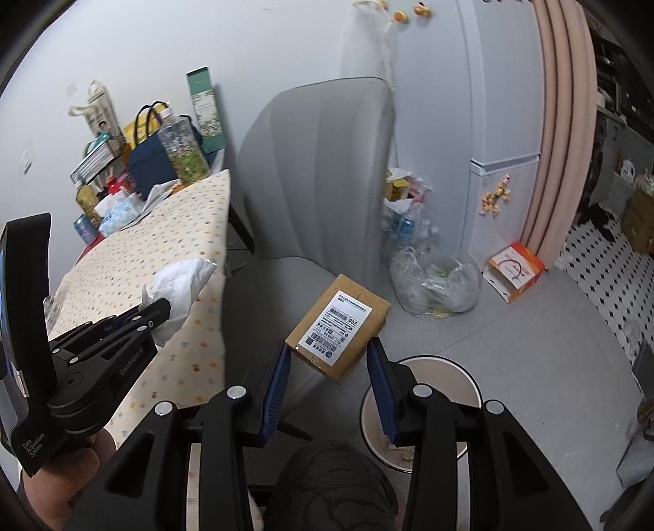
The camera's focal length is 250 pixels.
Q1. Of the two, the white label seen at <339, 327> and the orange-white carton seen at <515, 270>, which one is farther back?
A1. The more distant is the orange-white carton.

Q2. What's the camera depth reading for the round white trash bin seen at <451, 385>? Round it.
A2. Close to 18 in.

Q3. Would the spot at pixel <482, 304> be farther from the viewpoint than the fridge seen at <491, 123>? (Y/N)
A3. Y

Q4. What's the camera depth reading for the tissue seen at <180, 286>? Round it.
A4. 7 in from the camera.

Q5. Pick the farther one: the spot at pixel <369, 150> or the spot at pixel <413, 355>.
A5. That would be the spot at pixel <413, 355>.

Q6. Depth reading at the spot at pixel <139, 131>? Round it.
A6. 21 in.

